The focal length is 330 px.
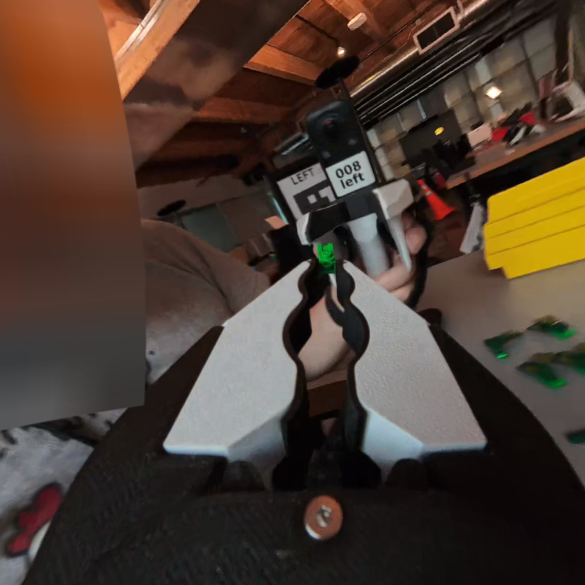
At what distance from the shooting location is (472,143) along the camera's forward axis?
377.1 centimetres

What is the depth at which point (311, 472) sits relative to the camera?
0.993ft

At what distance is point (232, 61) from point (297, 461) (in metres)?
3.541

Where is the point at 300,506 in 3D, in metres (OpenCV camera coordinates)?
(0.002, 0.034, 0.052)

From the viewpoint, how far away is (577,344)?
0.952 feet

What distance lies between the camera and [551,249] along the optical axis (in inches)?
16.91

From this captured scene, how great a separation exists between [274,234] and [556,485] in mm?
2324

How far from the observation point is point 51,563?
0.176ft

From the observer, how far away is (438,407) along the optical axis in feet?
0.224

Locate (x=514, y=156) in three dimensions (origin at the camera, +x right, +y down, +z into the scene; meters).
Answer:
(0.999, -0.605, 1.345)

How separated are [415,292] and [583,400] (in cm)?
15.7

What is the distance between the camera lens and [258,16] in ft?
8.939

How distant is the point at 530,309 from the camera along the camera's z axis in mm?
380

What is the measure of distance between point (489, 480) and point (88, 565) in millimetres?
65

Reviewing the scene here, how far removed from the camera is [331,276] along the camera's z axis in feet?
0.879

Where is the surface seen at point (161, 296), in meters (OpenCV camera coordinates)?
(-0.131, 0.005, 0.356)
